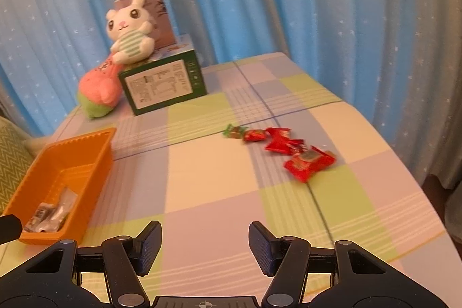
the red wrapper at column 304, row 164_width: 35 millimetres.
